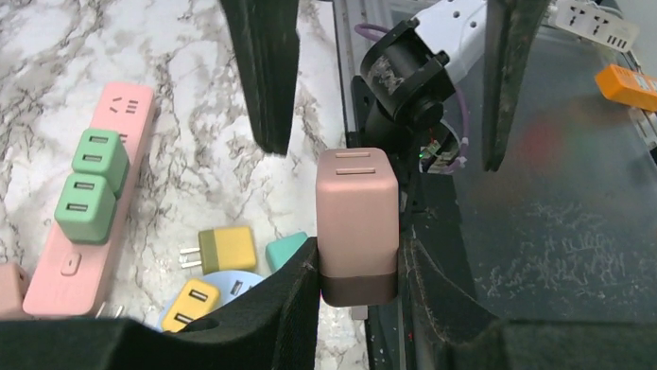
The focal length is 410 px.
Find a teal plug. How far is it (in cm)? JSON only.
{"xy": [282, 248], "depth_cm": 37.3}
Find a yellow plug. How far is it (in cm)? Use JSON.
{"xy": [226, 248], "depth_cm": 35.7}
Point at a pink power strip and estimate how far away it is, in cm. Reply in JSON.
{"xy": [67, 290], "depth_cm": 30.3}
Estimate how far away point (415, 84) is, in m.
0.373
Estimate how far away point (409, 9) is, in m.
0.661
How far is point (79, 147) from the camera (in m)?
0.313
